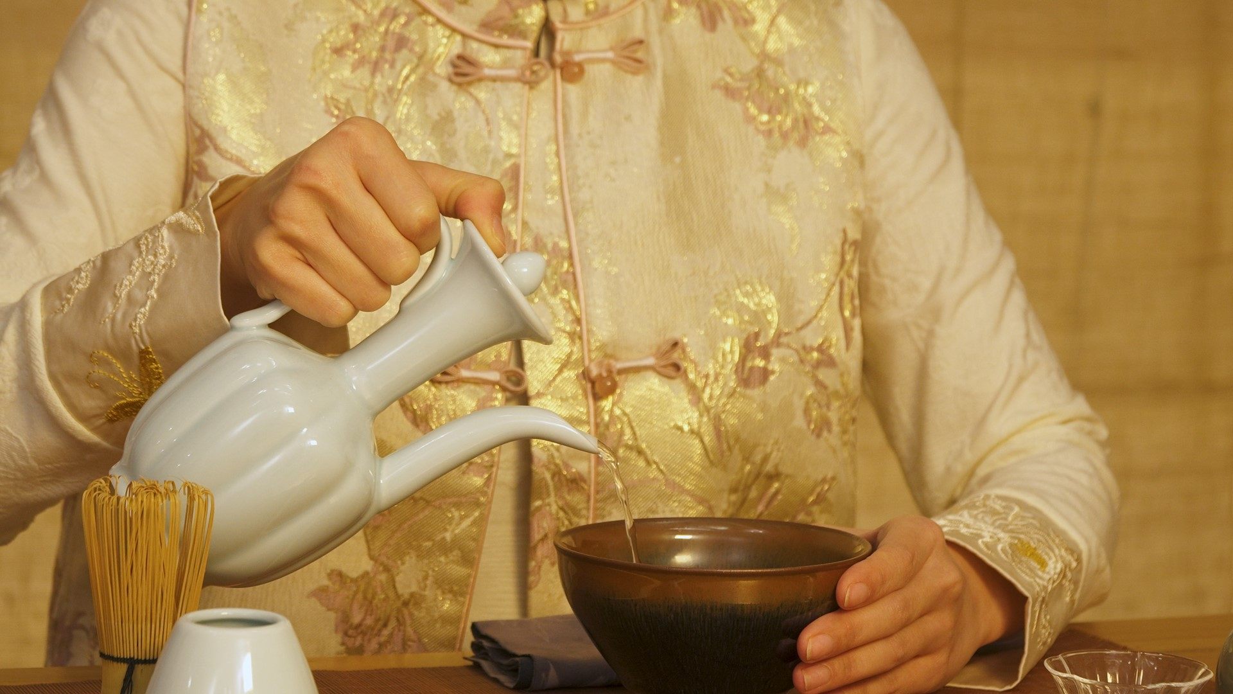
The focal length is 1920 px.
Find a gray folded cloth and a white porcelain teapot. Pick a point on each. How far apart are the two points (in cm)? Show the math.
Gray folded cloth: at (539, 653), depth ≈ 82.7 cm
White porcelain teapot: at (329, 411), depth ≈ 71.3 cm
Difference across the image ≈ 13.1 cm
Depth difference = 82.7 - 71.3 = 11.4 cm
Straight-line distance = √(difference across the image² + depth difference²) = √(13.1² + 11.4²) = 17.4 cm
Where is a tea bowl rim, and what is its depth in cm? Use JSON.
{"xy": [708, 570], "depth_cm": 72.6}
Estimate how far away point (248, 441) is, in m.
0.695
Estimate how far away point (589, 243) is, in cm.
107.1
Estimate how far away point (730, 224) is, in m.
1.110
